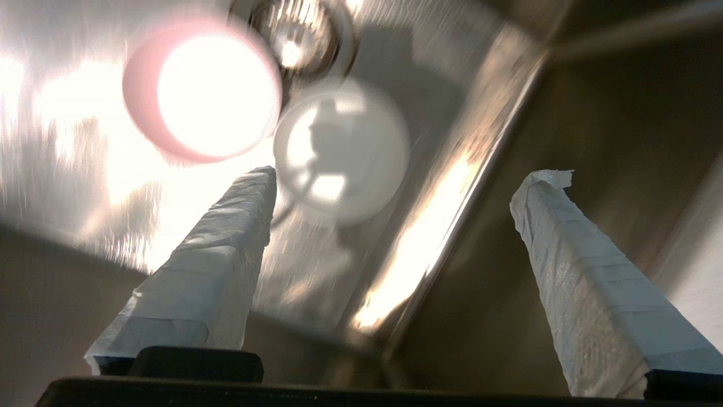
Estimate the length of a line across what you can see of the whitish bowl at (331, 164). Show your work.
Real size: about 13.7 cm
Edges: (304, 202), (383, 94)
Size in pixels = sqrt((383 - 304)^2 + (202 - 94)^2) = 134 px
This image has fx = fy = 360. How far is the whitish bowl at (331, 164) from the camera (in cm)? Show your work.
Distance from the camera = focal length * real size / size in pixels = 360 * 13.7 / 134 = 36.8 cm
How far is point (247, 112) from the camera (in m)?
0.341
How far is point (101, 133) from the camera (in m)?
0.329
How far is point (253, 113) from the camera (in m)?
0.341
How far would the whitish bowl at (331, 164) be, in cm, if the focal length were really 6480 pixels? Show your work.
Distance from the camera = focal length * real size / size in pixels = 6480 * 13.7 / 134 = 662.5 cm
